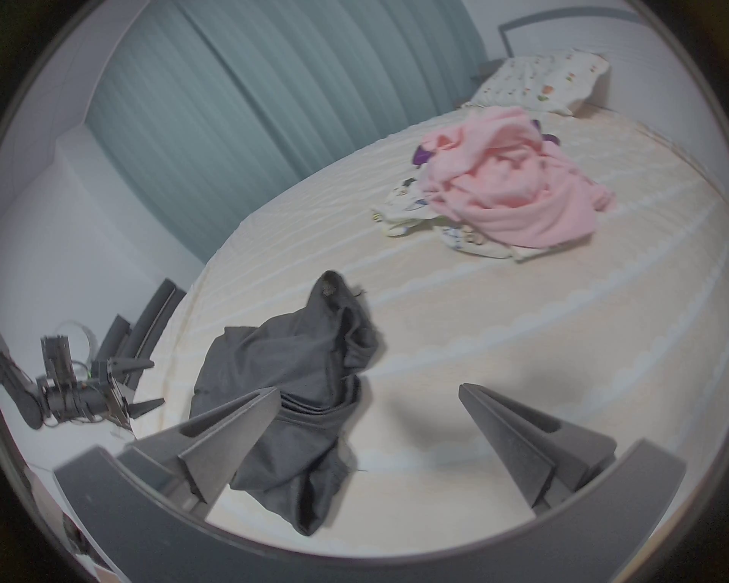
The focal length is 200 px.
Depth to the surface at (345, 184), please. Answer in a sentence.
I'd say 575 millimeters.
Next: the surface at (527, 344) or the surface at (281, 303), which is closer to the camera? Answer in a sentence.
The surface at (527, 344) sits closer.
Can you measure the surface at (270, 210) to the surface at (390, 342)? Tell me briefly.
Roughly 1042 millimeters in a straight line.
